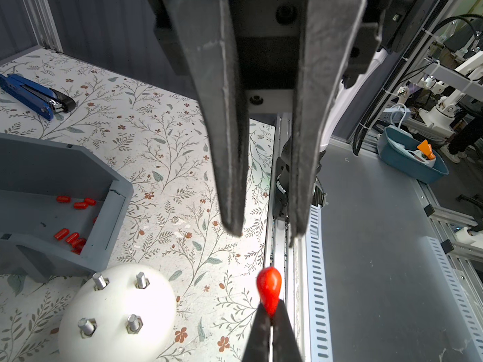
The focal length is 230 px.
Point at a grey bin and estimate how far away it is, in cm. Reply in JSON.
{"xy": [30, 165], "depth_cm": 35.2}
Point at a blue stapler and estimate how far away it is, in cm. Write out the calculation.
Location: (35, 96)
Edge pixels: (27, 106), (39, 84)
Size in the image = sqrt((39 - 27)**2 + (106 - 84)**2) = 25 px
Real size ~ 5.7 cm
Depth = focal length * real size / size in the image = 230 * 5.7 / 25 = 52.4 cm
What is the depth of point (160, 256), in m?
0.40
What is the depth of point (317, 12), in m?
0.07
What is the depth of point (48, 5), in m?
0.64
